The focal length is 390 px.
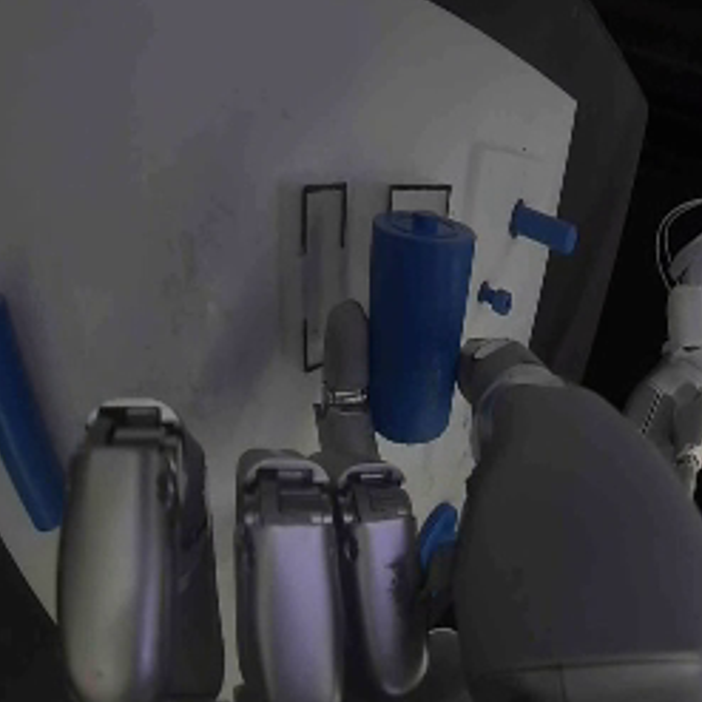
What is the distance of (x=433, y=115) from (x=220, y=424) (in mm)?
144

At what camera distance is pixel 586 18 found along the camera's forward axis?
0.835 feet

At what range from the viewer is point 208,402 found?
136 mm

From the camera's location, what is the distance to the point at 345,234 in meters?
0.145

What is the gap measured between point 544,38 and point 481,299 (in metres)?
0.162

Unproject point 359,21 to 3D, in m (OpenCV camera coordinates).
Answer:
(-0.001, -0.102, 0.132)

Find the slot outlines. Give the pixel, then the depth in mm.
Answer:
(322,248), 141 mm

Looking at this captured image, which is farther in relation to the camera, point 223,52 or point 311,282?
point 311,282

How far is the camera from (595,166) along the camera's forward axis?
357mm

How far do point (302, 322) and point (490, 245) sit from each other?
0.142 meters

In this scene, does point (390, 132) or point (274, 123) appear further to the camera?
point (390, 132)

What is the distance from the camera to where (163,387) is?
4.80 inches

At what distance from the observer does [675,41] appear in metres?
0.828

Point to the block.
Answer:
(413, 322)

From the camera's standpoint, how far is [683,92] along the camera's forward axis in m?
0.865

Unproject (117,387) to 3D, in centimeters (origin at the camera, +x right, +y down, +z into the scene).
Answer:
(-7.3, 0.7, 11.1)

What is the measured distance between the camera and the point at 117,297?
0.105 m

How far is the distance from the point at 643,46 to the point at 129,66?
4.990ft

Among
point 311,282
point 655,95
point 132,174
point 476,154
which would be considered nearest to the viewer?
point 132,174
